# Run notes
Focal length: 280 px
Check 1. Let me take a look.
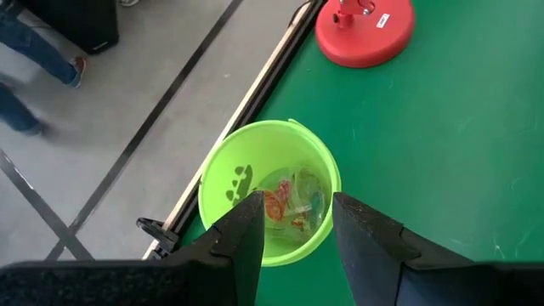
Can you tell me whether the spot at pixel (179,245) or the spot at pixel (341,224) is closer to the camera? the spot at pixel (341,224)
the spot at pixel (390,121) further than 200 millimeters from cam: yes
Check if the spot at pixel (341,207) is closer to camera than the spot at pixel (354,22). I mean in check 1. yes
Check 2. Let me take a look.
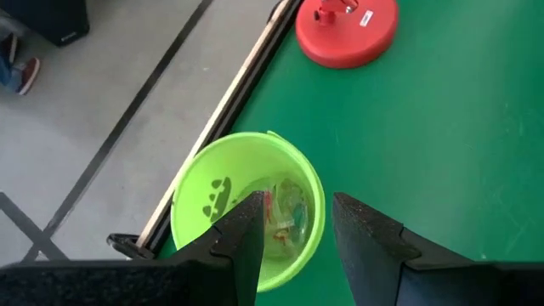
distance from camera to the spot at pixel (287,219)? about 311 millimeters
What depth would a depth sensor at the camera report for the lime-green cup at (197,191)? about 305 millimeters
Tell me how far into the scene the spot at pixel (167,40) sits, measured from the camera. about 1665 millimeters
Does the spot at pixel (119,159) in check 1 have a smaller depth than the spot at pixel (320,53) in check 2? no
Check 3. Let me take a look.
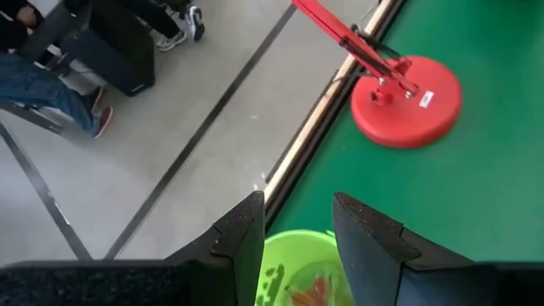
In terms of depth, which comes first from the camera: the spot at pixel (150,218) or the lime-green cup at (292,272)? the lime-green cup at (292,272)
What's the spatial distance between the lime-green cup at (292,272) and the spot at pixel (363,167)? about 176 millimeters
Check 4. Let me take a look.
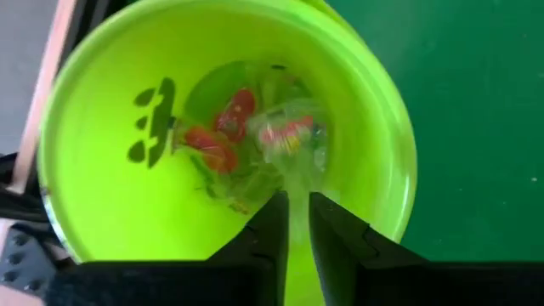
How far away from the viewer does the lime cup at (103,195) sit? about 134 millimeters
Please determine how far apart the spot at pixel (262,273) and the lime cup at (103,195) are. about 128 millimeters
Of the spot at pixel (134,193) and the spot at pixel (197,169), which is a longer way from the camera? the spot at pixel (197,169)
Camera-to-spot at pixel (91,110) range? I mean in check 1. about 1813 millimeters
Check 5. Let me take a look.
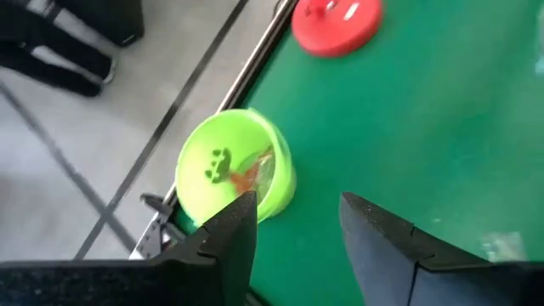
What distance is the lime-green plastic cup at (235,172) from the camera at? about 438 millimeters
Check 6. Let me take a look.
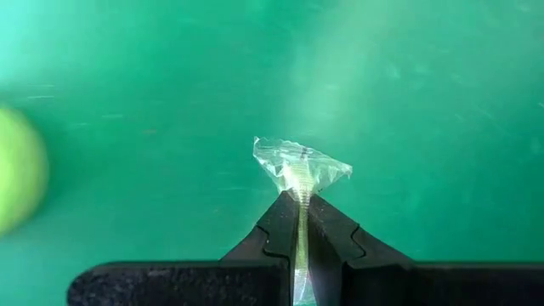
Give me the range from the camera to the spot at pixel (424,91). about 219 millimeters
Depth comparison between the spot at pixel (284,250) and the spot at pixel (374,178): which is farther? the spot at pixel (374,178)
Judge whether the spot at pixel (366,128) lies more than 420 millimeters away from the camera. no
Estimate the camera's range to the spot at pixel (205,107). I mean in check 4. about 205 millimeters
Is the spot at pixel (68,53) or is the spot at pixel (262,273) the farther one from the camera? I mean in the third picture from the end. the spot at pixel (68,53)
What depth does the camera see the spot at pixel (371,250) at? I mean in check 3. about 73 millimeters
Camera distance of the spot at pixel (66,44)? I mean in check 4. about 187 millimeters
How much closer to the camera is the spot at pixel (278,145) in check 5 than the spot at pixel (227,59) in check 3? 1605 millimeters
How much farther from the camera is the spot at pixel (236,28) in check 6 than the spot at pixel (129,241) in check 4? 64 millimeters
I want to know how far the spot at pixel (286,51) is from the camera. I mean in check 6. about 208 millimeters
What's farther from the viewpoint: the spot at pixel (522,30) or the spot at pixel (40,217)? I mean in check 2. the spot at pixel (40,217)
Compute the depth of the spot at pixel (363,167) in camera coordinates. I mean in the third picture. about 397 millimeters
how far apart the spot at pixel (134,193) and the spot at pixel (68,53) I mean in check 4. about 116 millimeters
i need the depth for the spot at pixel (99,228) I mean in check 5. about 1724 millimeters
